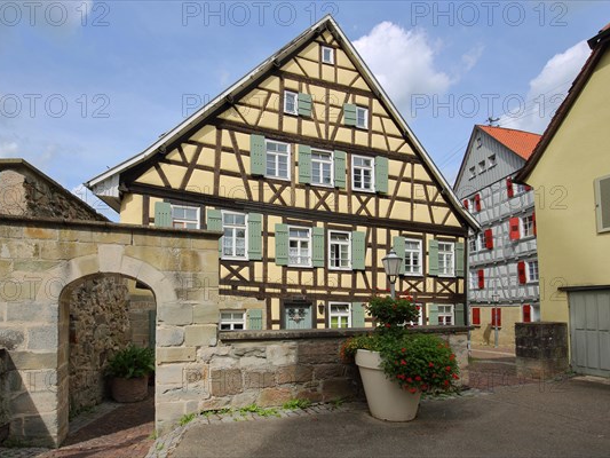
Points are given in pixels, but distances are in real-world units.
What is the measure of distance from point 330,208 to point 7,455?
10190mm

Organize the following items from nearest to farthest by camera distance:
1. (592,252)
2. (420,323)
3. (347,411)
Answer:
1. (347,411)
2. (592,252)
3. (420,323)

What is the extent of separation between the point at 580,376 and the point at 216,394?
737cm

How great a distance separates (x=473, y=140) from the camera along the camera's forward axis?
24.8 metres

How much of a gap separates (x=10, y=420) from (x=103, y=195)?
701 cm

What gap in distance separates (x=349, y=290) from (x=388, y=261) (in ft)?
19.7

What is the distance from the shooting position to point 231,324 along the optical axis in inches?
476

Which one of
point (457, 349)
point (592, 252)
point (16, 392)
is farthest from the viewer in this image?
point (592, 252)

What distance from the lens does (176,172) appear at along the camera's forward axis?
38.9ft

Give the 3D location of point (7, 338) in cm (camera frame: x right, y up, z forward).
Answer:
(-326, -120, 514)

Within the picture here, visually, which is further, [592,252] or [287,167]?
[287,167]

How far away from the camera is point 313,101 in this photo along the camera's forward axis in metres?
14.1

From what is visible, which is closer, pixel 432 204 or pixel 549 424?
pixel 549 424

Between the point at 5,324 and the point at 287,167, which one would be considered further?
the point at 287,167

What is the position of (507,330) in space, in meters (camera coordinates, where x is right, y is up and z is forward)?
(9.03, -4.52, 21.43)

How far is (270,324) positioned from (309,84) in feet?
23.1

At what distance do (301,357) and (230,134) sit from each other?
7.94 meters

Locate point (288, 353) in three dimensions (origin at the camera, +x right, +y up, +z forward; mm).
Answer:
(-208, -1602, 6138)

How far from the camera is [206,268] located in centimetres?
577

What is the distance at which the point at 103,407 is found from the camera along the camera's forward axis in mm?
7940

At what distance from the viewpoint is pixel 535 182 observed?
10920 mm

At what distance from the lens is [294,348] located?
617 cm

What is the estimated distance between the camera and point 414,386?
5.18m
